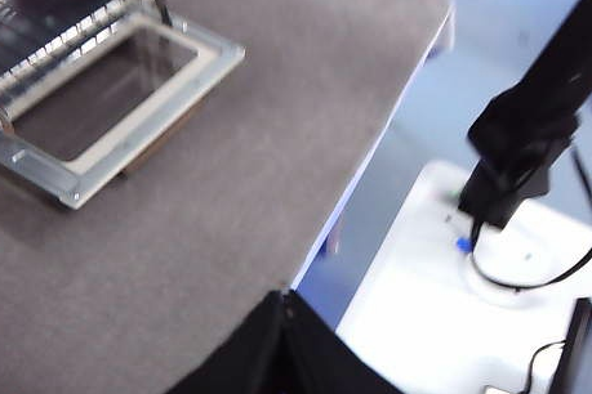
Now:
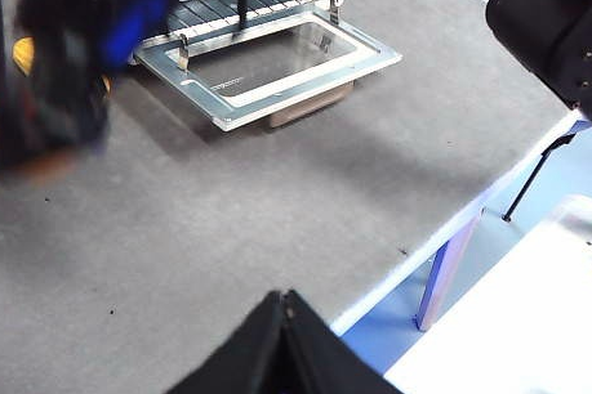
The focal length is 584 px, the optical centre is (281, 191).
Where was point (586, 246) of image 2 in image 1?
[447, 222]
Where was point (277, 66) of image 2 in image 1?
[120, 85]
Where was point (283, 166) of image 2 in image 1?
[147, 218]
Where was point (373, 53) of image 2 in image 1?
[215, 54]
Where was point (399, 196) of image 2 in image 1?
[270, 218]
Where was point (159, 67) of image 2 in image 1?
out of view
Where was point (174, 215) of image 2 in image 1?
[45, 318]
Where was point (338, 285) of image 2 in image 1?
hidden
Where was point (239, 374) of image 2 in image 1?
on the gripper
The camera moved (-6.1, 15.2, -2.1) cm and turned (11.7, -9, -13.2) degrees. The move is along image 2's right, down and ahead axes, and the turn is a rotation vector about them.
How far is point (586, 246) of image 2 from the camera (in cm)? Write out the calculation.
Same point in image 1: (447, 222)
Lens distortion: small
Corrected for the turn = (447, 222) rotated by (-11.7, 9, 13.2) degrees = (533, 402)
Disparity in y = 402 - 246 = 156 px
Pixels from centre = 402 - 191 = 211 px
Depth = (focal length · move down - pixels from centre · move ahead) / disparity = (584 · 15.2 - 211 · (-2.1)) / 156 = (8876.8 - (-443.1)) / 156 = 9319.9 / 156 = 59.7 cm
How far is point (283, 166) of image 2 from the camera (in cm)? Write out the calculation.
Same point in image 1: (147, 218)
Lens distortion: small
Corrected for the turn = (147, 218) rotated by (-11.7, 9, 13.2) degrees = (222, 316)
Disparity in y = 316 - 166 = 150 px
Pixels from centre = 316 - 191 = 125 px
Depth = (focal length · move down - pixels from centre · move ahead) / disparity = (584 · 15.2 - 125 · (-2.1)) / 150 = (8876.8 - (-262.5)) / 150 = 9139.3 / 150 = 60.9 cm
